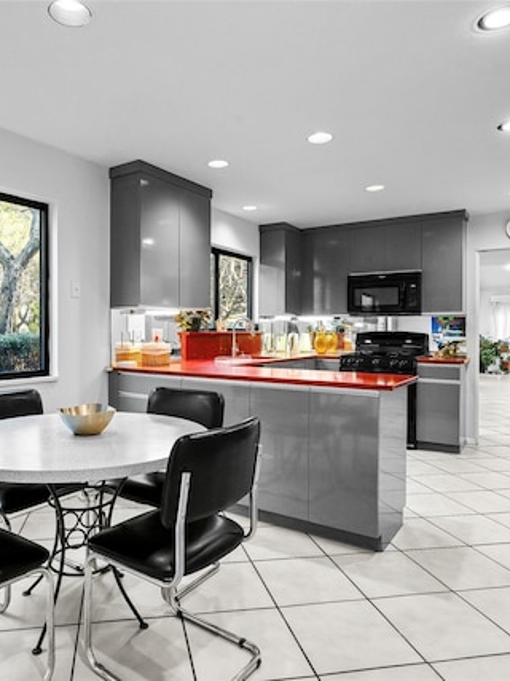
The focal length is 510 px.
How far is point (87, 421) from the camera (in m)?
1.96
